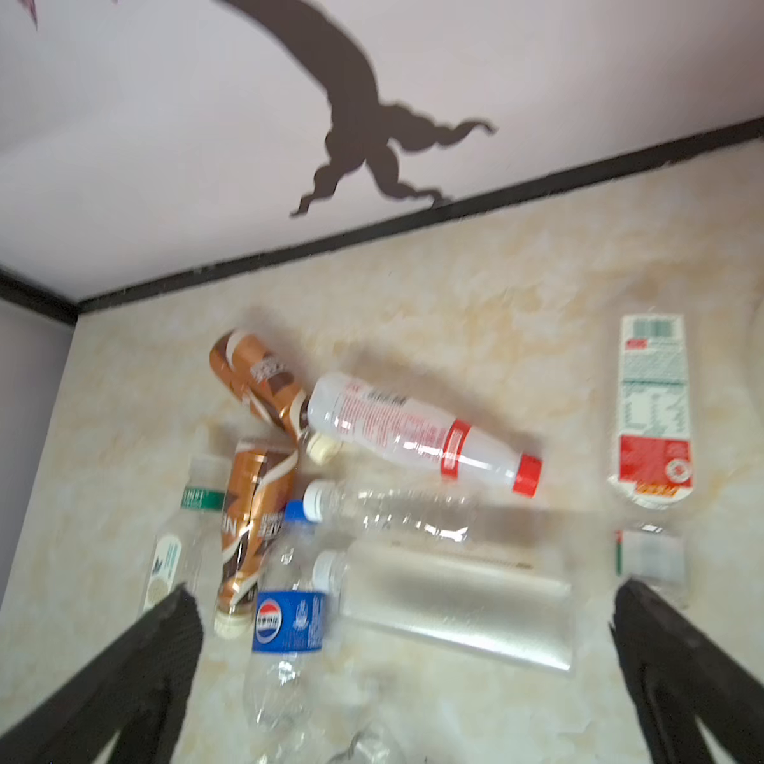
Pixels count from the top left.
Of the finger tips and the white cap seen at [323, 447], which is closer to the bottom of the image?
The finger tips.
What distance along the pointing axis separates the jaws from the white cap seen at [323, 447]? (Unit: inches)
10.6 inches forward.
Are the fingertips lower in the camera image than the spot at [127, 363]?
Yes.
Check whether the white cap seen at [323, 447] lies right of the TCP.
No.
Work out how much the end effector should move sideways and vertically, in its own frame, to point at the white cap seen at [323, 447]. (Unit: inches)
2.9 inches left and 6.4 inches down.
